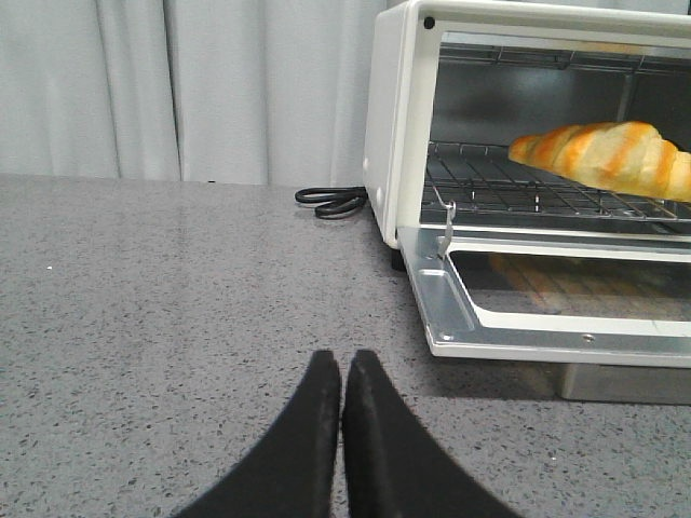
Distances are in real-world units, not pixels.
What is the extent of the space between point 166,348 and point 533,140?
33.2cm

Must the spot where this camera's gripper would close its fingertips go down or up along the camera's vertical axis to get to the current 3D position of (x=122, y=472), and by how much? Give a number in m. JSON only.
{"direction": "down", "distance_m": 0.064}

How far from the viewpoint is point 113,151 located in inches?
25.05

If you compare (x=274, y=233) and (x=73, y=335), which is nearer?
(x=73, y=335)

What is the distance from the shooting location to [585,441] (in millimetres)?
257

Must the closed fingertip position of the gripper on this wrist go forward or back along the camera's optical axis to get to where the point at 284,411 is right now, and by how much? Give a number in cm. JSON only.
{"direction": "back", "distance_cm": 3.1}

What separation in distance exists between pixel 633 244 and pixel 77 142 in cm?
58.9

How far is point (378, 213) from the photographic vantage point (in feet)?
1.47

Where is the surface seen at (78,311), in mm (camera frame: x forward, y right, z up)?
(341, -170, -47)

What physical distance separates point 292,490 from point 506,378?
26.1cm

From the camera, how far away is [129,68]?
600mm

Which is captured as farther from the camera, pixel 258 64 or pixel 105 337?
pixel 258 64

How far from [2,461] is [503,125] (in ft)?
1.80

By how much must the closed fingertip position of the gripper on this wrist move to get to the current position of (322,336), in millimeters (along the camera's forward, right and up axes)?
(215, -14, -29)

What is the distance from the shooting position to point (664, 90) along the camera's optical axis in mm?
525

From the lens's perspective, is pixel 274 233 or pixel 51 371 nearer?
pixel 51 371

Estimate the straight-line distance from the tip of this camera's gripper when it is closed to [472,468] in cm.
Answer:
14.8

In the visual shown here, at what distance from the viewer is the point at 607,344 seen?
10.86 inches

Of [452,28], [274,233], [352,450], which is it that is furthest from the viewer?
[274,233]

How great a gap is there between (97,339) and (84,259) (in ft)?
0.42

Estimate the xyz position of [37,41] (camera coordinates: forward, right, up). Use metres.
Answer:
(0.586, -0.337, 0.214)

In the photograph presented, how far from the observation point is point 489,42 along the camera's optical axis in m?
0.37

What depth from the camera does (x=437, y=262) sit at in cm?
35.4

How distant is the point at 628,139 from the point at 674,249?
90mm

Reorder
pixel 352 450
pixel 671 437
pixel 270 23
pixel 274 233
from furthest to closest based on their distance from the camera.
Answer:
pixel 270 23
pixel 274 233
pixel 671 437
pixel 352 450

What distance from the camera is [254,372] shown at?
0.29 metres

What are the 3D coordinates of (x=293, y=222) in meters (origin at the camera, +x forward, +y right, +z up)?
(0.532, -0.053, 0.015)
